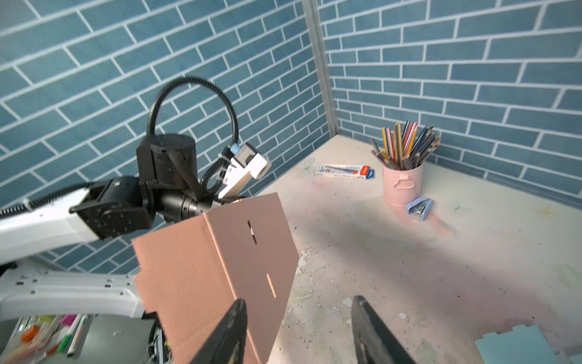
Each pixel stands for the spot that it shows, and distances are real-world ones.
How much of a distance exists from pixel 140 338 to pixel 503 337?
740mm

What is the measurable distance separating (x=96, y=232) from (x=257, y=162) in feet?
0.778

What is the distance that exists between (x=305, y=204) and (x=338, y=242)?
0.177m

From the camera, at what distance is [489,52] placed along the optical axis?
16.50 inches

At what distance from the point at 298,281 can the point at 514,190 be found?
55.2cm

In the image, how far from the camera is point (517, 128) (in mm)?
446

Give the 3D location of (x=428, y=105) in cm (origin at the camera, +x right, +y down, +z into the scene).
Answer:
(36.9, -22.0, 57.0)

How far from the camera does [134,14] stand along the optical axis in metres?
0.467

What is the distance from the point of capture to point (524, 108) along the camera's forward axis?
42.1 cm

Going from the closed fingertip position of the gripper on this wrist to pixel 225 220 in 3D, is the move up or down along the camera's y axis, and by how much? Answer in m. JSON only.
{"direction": "up", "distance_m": 0.031}

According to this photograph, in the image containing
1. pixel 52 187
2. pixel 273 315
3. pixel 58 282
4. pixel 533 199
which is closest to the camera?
pixel 273 315

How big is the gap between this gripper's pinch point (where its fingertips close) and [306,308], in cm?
39.7

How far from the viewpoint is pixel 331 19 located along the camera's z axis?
0.667m

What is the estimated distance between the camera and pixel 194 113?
615 millimetres

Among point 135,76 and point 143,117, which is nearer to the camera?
point 135,76

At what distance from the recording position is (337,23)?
25.86 inches

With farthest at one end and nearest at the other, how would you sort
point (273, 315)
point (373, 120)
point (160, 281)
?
point (373, 120) > point (273, 315) > point (160, 281)

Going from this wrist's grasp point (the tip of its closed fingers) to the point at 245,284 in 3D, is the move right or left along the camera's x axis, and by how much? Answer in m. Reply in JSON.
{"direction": "left", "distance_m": 0.033}

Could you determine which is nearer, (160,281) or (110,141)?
(160,281)

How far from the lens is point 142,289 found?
0.341 feet

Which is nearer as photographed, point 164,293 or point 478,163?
point 164,293

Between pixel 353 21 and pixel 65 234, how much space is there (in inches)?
30.85

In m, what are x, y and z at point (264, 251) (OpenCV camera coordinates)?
(-0.029, 0.052, 0.188)

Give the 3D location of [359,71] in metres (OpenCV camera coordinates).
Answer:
(0.214, -0.373, 0.688)

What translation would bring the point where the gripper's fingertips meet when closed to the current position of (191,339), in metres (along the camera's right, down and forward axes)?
(-0.056, 0.026, 0.017)

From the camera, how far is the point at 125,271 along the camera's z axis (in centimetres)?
66.9

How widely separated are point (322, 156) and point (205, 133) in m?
0.437
